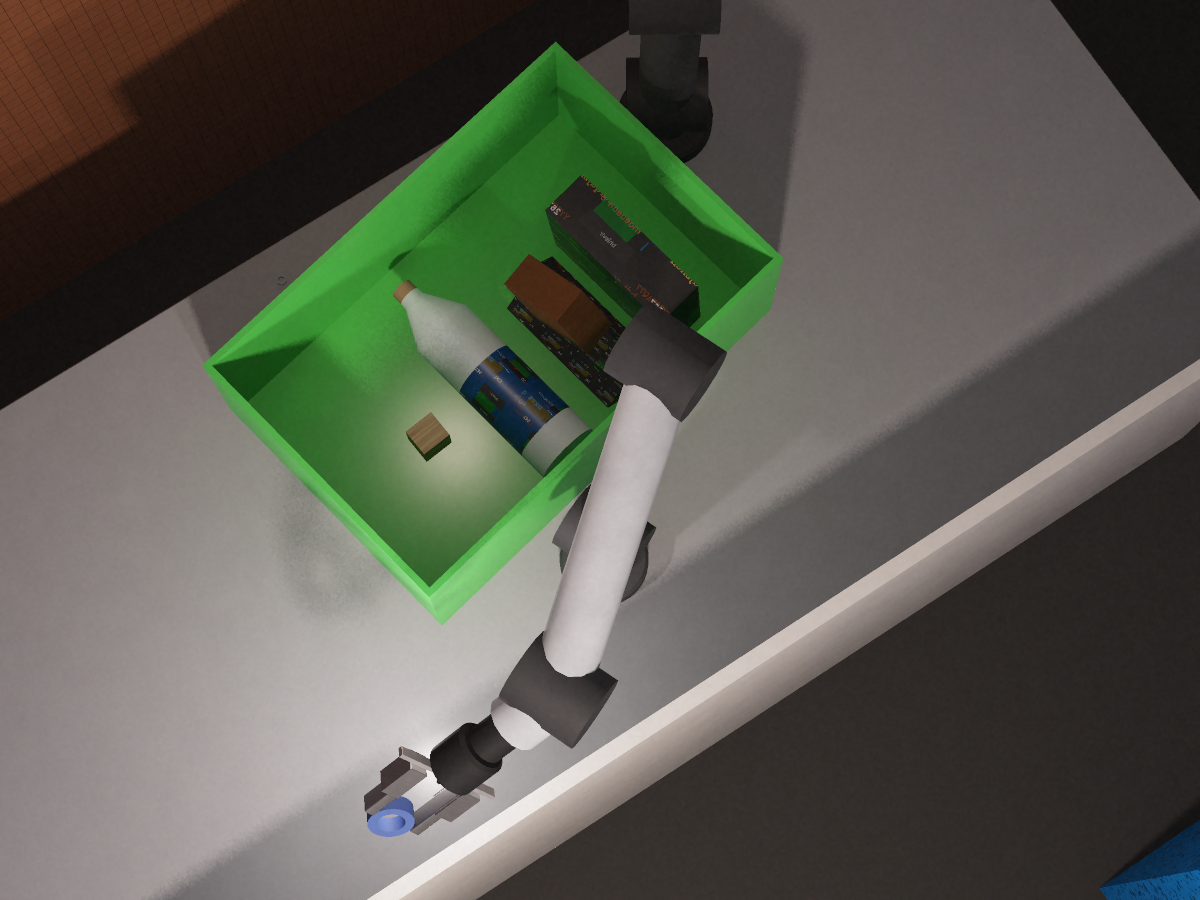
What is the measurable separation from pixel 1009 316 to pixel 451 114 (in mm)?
1144

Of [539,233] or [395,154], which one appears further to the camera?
[395,154]

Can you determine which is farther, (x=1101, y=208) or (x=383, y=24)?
(x=383, y=24)

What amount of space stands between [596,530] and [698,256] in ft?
2.558

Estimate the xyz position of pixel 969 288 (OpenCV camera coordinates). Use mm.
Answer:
(489, -214, 2999)

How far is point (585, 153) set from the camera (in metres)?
3.040

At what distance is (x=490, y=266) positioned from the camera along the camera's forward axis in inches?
118.26

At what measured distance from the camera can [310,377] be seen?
296.9 centimetres

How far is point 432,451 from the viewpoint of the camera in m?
2.918

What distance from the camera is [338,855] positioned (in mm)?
2832

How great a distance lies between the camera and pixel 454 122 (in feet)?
12.232

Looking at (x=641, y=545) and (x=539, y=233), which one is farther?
(x=539, y=233)

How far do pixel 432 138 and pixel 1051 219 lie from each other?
1.142 metres

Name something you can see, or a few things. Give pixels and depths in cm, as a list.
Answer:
- box (619, 254): 283.2 cm

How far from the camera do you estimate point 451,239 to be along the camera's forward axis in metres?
3.012

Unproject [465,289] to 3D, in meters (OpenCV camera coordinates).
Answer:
(-0.178, -0.212, 2.997)

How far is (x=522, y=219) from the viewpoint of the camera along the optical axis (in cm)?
301.9

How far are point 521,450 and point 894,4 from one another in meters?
0.815
